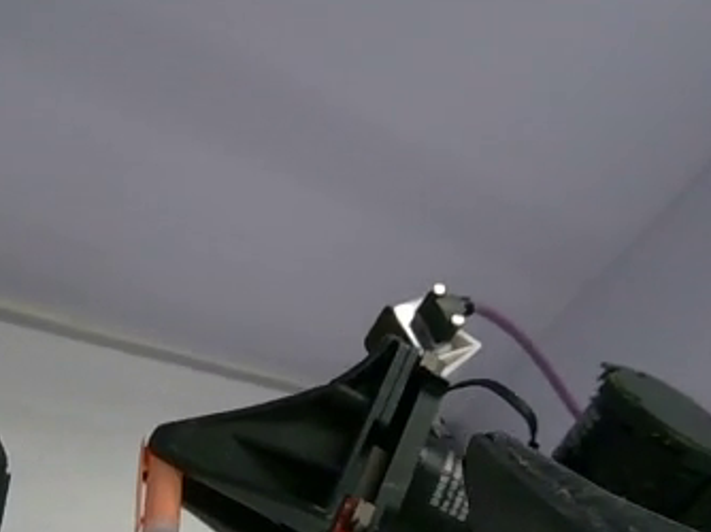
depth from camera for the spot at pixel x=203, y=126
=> ~727 mm.
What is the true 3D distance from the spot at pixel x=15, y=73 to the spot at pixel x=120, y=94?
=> ~83 mm.
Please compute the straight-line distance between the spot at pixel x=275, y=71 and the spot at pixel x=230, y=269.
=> ~208 mm.
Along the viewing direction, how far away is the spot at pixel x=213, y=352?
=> ~895 mm.
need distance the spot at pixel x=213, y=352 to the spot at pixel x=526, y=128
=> ~396 mm.
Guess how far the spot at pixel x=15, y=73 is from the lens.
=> ~635 mm.
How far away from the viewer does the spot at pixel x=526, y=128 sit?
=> ~870 mm.
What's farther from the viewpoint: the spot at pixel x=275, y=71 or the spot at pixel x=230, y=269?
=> The spot at pixel x=230, y=269.
